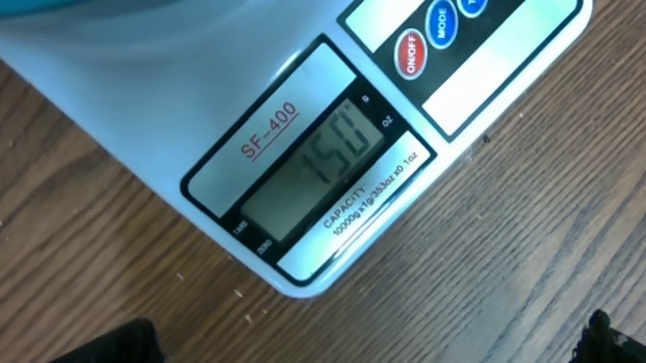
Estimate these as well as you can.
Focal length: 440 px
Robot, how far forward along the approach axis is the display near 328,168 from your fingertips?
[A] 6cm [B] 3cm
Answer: [A]
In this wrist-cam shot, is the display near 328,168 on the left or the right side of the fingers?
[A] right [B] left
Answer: [B]
